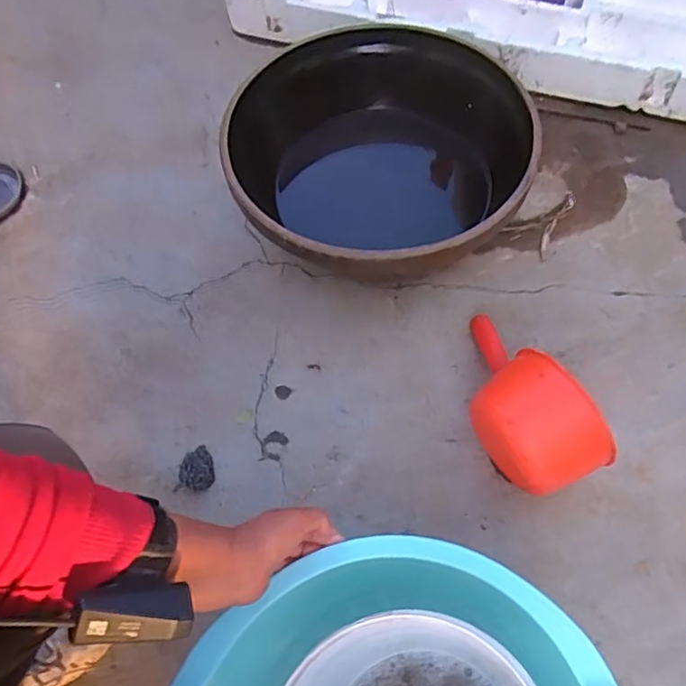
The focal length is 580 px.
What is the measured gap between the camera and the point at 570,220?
94.6 centimetres

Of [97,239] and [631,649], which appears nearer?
[631,649]

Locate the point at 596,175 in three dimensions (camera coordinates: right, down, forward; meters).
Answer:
(0.444, -0.289, 0.996)

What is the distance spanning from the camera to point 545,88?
42.32 inches

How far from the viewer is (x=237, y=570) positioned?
44.5 cm

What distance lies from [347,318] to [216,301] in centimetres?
21.4

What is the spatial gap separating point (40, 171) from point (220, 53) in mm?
437

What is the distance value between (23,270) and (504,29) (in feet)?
3.08

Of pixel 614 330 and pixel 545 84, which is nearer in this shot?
pixel 614 330

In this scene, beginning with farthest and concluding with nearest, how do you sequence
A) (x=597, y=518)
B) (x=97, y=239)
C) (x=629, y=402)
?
(x=97, y=239) → (x=629, y=402) → (x=597, y=518)

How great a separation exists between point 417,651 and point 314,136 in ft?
2.80

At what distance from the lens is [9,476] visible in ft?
1.17

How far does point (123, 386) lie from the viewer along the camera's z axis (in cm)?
86.9

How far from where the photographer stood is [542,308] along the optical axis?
34.38 inches

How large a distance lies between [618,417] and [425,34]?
679 millimetres

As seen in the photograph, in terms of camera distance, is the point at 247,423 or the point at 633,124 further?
the point at 633,124

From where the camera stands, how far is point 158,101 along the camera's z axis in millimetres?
1341

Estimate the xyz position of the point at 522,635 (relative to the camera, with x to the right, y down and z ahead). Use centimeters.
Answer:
(16.4, 26.7, 49.0)

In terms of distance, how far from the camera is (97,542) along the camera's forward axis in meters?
0.38

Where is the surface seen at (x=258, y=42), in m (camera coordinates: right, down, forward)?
(-0.164, -0.604, 1.251)

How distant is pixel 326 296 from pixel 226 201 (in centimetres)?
26.3

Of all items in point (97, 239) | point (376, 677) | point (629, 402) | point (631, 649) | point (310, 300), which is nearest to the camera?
point (376, 677)

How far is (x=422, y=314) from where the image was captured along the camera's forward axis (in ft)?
2.88
